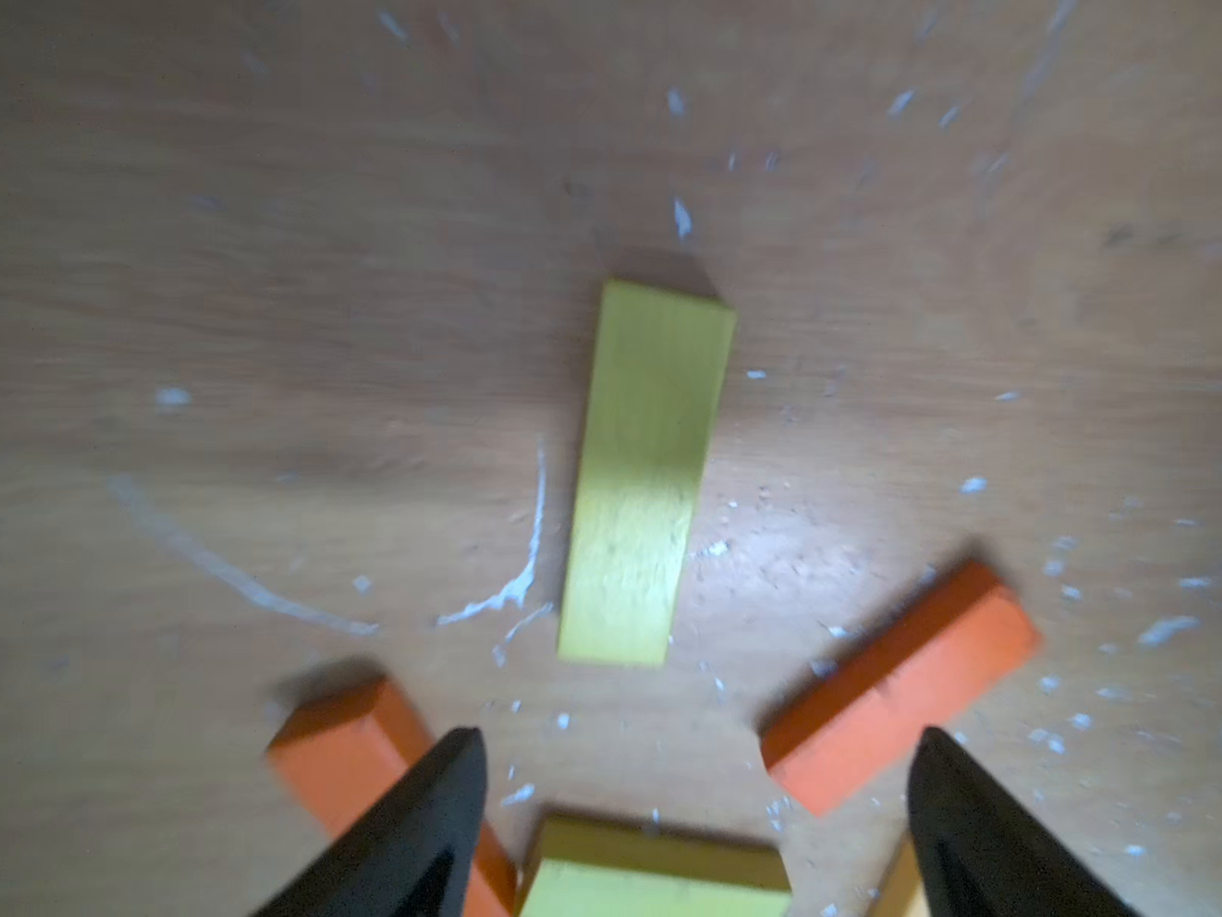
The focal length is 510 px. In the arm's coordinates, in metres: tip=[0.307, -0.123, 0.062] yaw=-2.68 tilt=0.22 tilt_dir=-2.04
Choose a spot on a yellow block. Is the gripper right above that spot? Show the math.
Yellow block: at (665, 332)
Going straight down, the gripper lands at: (658, 617)
Offset right in the image ≈ 0.003 m
Offset up in the image ≈ 0.068 m
Image right, in the arm's axes = (cos(yaw), sin(yaw)) = (cos(-2.68), sin(-2.68)) = (-0.895, -0.445)
Image up, in the arm's axes = (-sin(yaw), cos(yaw)) = (0.445, -0.895)
Move = offset right · image right + offset up · image up = 0.003 · (-0.895, -0.445) + 0.068 · (0.445, -0.895) = (0.028, -0.062) m
New position = tip + move = (0.307, -0.123) + (0.028, -0.062) = (0.335, -0.185) m
Length of the move = √(0.028² + (-0.062)²) = 0.068 m
Lined up (within 0.02 m)? 0.068 ≥ 0.02, so no
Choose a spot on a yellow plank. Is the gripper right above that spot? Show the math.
Yellow plank: at (900, 883)
Going straight down, the gripper lands at: (658, 617)
Offset right in the image ≈ 0.094 m
Offset up in the image ≈ -0.133 m
Image right, in the arm's axes = (cos(yaw), sin(yaw)) = (cos(-2.68), sin(-2.68)) = (-0.895, -0.445)
Image up, in the arm's axes = (-sin(yaw), cos(yaw)) = (0.445, -0.895)
Move = offset right · image right + offset up · image up = 0.094 · (-0.895, -0.445) + (-0.133) · (0.445, -0.895) = (-0.143, 0.077) m
New position = tip + move = (0.307, -0.123) + (-0.143, 0.077) = (0.164, -0.046) m
Length of the move = √((-0.143)² + 0.077²) = 0.162 m
Lined up (within 0.02 m)? 0.162 ≥ 0.02, so no
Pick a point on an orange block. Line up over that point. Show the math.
Orange block: at (966, 638)
Going straight down, the gripper lands at: (658, 617)
Offset right in the image ≈ 0.091 m
Offset up in the image ≈ -0.016 m
Image right, in the arm's axes = (cos(yaw), sin(yaw)) = (cos(-2.68), sin(-2.68)) = (-0.895, -0.445)
Image up, in the arm's axes = (-sin(yaw), cos(yaw)) = (0.445, -0.895)
Move = offset right · image right + offset up · image up = 0.091 · (-0.895, -0.445) + (-0.016) · (0.445, -0.895) = (-0.089, -0.026) m
New position = tip + move = (0.307, -0.123) + (-0.089, -0.026) = (0.218, -0.149) m
Length of the move = √((-0.089)² + (-0.026)²) = 0.093 m
Lined up before moving (within 0.02 m)? 0.093 ≥ 0.02, so no
